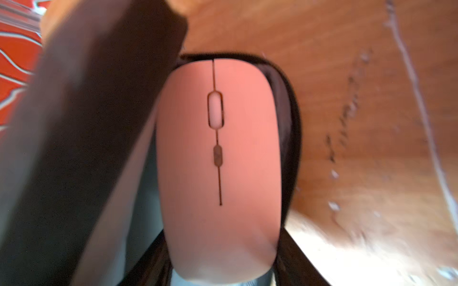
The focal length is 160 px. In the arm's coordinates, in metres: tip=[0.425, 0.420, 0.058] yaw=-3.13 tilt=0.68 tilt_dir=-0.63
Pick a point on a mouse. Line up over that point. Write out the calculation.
Mouse: pixel (217, 161)
Where the gripper would land: (227, 233)
Offset right in the picture ≈ 0.009 m, after correcting for the viewing angle (in raw pixels, the point is left of the landing spot)
Offset up in the picture ≈ 0.045 m
Picture right, in the arm's axes = (cos(yaw), sin(yaw)) = (cos(-3.13), sin(-3.13)) = (-1.000, -0.012)
Picture up, in the arm's axes = (-sin(yaw), cos(yaw)) = (0.012, -1.000)
Move = offset right * picture right + offset up * picture up = 0.009 * (-1.000, -0.012) + 0.045 * (0.012, -1.000) = (-0.008, -0.045) m
Goal = tip + move = (0.425, 0.420) + (-0.008, -0.045) = (0.417, 0.375) m
Length of the move = sqrt((-0.008)^2 + (-0.045)^2) = 0.046 m
Lined up already (within 0.02 m)? 0.046 >= 0.02, so no
